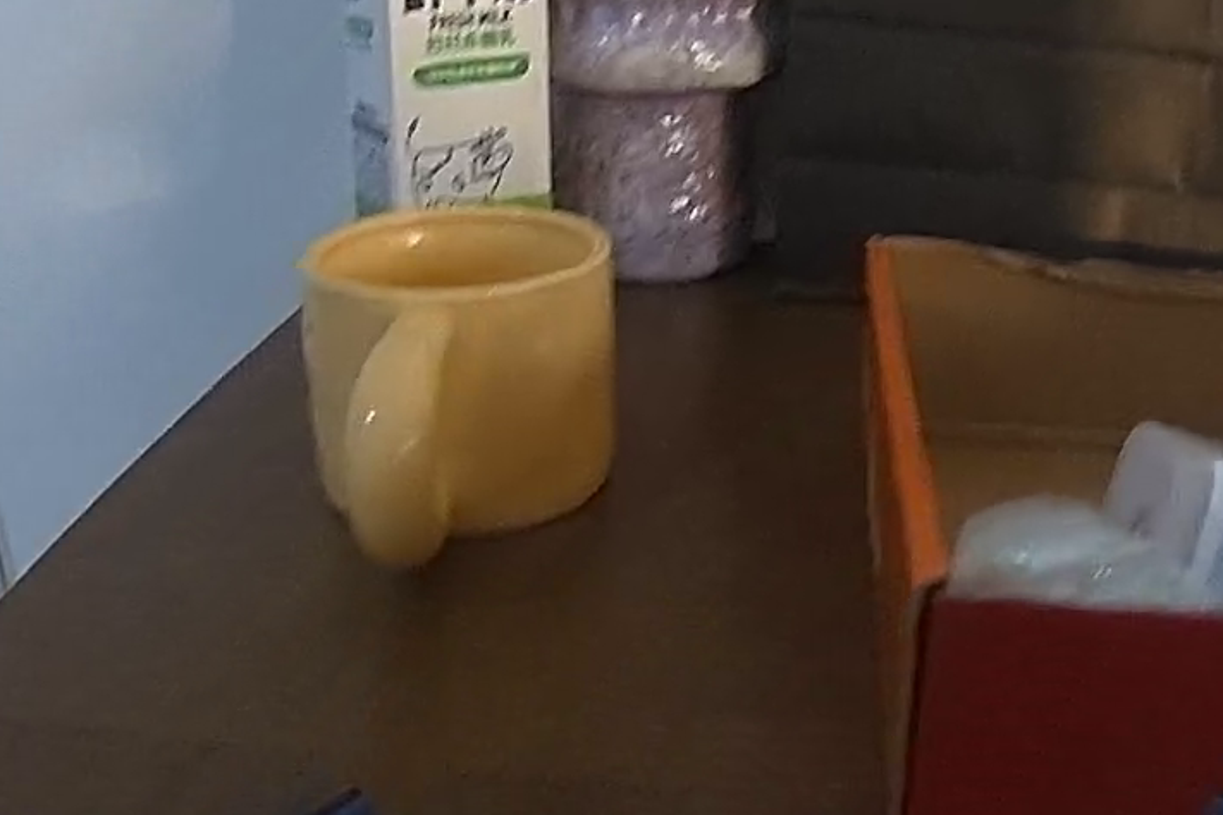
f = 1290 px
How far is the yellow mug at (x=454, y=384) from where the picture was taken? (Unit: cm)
34.1 centimetres

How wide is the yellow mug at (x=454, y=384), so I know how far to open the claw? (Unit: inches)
3.7 inches

